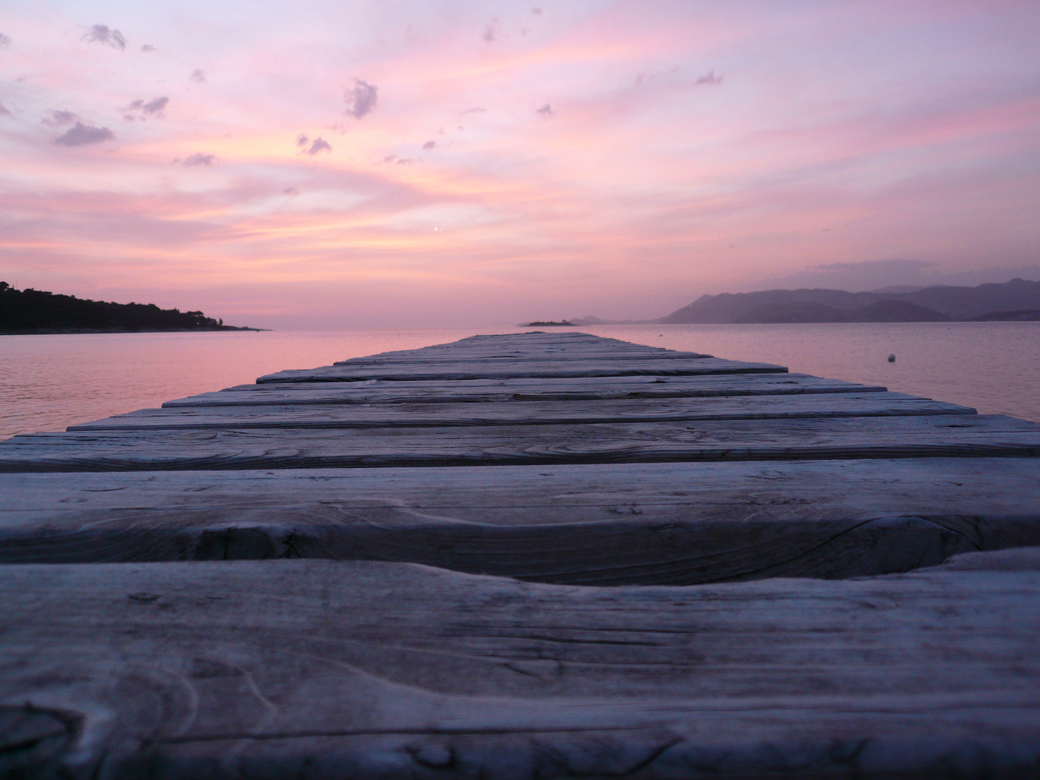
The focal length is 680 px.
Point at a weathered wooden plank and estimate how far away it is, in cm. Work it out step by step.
Position in the image: (531, 412)
Edges: (81, 425), (973, 412)
Size in pixels = √((973 − 81)² + (425 − 412)²) = 892 px
Real size ≈ 89.0 cm
Depth = focal length × real size / size in pixels = 680 × 89.0 / 892 = 67.8 cm
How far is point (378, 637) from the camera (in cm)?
28.8
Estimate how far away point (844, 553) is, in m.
0.367
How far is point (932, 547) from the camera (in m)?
0.364
